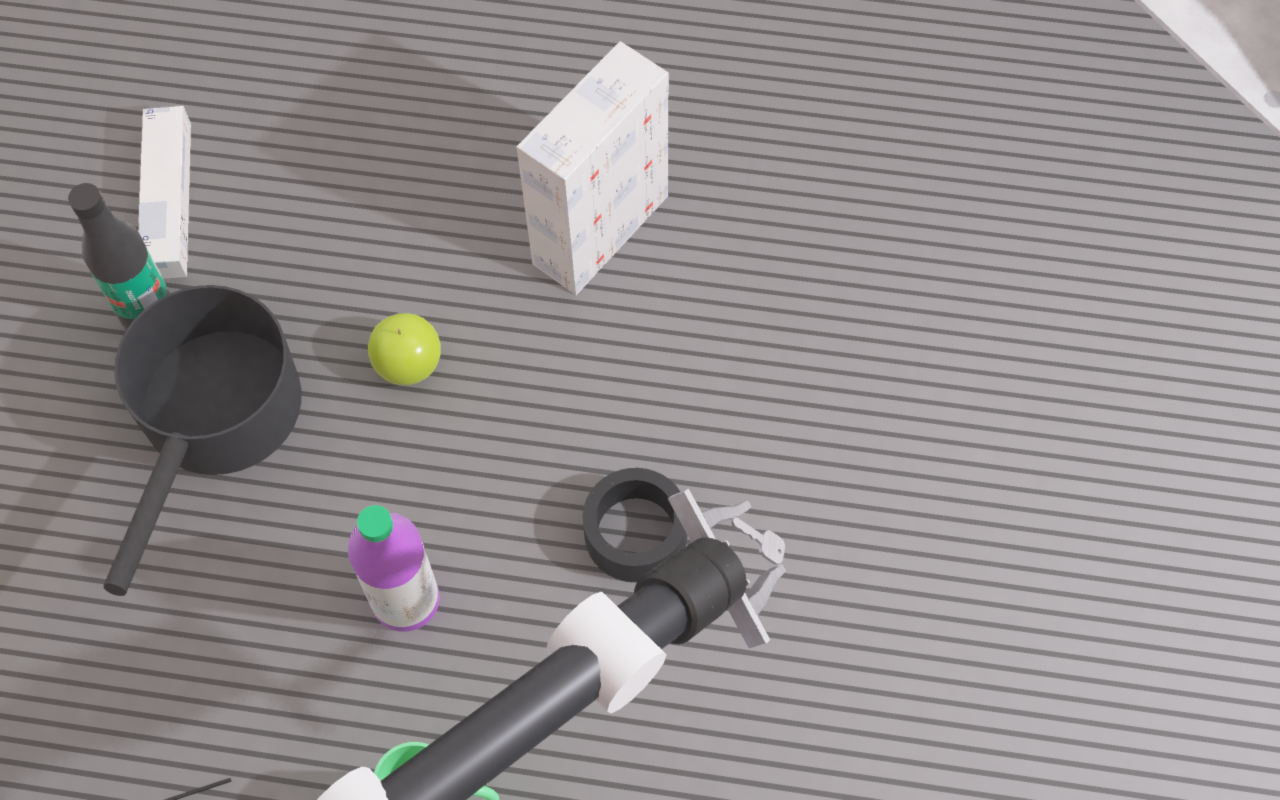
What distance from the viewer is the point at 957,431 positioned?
184.3 centimetres

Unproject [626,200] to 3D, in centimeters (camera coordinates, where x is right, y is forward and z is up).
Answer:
(-1.4, 187.2, 20.7)

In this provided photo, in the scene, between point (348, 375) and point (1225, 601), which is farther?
point (348, 375)

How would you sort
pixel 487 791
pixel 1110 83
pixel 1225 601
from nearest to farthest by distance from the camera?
1. pixel 487 791
2. pixel 1225 601
3. pixel 1110 83

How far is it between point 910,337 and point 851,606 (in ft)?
1.00

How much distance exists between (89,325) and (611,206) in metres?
0.57

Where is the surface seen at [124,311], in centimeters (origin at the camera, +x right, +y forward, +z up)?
(-52.8, 185.2, 9.1)

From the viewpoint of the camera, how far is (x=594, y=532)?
1750 mm

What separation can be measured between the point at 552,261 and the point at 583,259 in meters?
0.04

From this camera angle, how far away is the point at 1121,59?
2036 millimetres

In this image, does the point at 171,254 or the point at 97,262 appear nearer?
the point at 97,262

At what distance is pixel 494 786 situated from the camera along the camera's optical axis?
5.559ft

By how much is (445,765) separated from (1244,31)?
4.381ft

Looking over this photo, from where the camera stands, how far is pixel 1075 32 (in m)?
2.05

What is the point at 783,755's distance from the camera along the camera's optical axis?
1703 mm

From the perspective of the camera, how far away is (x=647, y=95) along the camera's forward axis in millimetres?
1752

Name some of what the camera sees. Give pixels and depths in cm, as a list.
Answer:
- box (596, 167): 175.4 cm

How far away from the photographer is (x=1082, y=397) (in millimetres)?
1858
